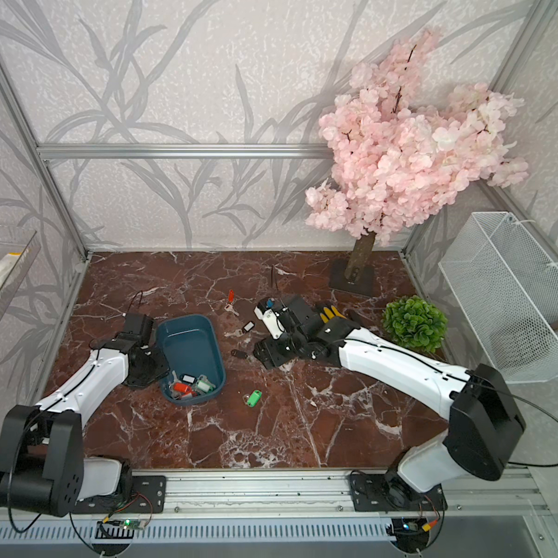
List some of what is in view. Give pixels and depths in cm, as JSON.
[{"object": "green key tag with key", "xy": [252, 400], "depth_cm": 88.8}, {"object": "white wire mesh basket", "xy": [536, 329], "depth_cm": 61.7}, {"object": "pink blossom artificial tree", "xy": [401, 147], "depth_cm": 62.9}, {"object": "green artificial plant ball", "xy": [415, 319], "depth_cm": 87.7}]
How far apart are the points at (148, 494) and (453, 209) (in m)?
1.131
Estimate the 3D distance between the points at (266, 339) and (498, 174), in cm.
63.4
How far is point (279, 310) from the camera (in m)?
0.668
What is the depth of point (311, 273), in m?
1.174
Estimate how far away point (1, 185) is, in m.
0.852
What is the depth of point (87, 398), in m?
0.499
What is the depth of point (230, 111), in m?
0.905
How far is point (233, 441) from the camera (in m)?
0.824
